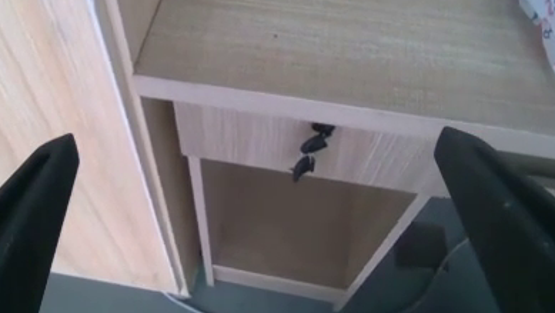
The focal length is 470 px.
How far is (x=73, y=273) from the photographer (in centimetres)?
86.9

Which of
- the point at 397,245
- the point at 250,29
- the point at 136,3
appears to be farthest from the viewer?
the point at 397,245

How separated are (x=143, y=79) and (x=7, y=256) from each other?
337mm

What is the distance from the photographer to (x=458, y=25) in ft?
1.542

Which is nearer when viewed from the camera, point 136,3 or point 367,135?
point 136,3

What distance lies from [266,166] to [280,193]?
50.0 centimetres

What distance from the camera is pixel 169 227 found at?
2.228 feet

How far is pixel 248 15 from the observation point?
449 millimetres

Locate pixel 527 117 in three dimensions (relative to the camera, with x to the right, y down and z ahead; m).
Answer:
(0.204, -0.031, 0.418)

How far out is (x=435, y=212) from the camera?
117.3 cm

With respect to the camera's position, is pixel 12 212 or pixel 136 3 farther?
pixel 136 3

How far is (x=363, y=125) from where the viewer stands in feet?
1.377

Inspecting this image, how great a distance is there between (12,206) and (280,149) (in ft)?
1.315

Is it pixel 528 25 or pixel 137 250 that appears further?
pixel 137 250

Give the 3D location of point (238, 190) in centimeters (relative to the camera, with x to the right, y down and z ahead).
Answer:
(-8.6, 7.5, 101.0)

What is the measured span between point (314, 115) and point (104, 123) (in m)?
0.201

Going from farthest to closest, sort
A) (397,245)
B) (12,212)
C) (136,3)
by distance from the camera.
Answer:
1. (397,245)
2. (136,3)
3. (12,212)

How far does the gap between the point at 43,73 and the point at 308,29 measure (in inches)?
9.63

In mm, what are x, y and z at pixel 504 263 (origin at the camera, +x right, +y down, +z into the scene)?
(48, 23, 107)

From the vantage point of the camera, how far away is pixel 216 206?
822 mm

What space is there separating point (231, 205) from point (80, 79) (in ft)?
2.068

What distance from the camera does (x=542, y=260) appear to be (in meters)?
0.094

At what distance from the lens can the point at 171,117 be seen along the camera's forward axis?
1.748 feet
